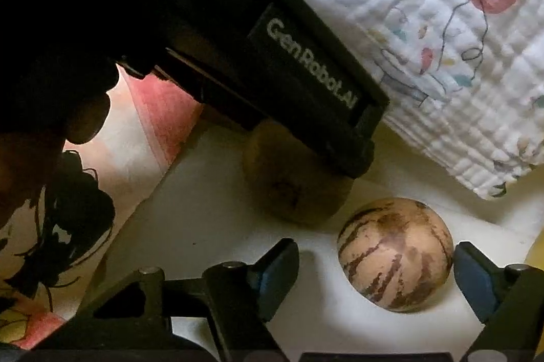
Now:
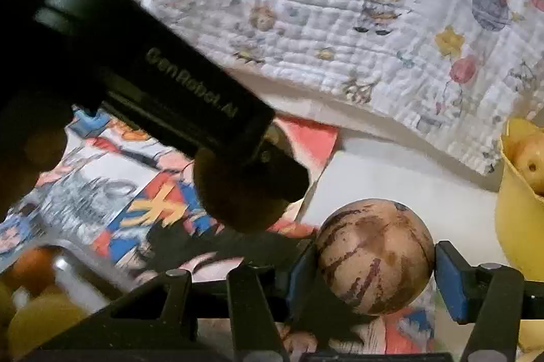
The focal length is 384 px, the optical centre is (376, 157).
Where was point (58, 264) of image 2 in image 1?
out of view
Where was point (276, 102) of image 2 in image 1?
hidden
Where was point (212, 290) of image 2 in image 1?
on the gripper
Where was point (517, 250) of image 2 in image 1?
out of view
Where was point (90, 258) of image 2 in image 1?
out of view
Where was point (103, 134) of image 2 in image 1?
out of view
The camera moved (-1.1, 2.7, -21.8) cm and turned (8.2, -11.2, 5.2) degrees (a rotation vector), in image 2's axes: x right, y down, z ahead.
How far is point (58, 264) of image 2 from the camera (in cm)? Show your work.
Same point in image 1: out of view, so can't triangulate
Estimated depth ≈ 20.2 cm
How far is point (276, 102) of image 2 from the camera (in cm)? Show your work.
Same point in image 1: hidden, so can't triangulate
Estimated depth ≈ 42.7 cm
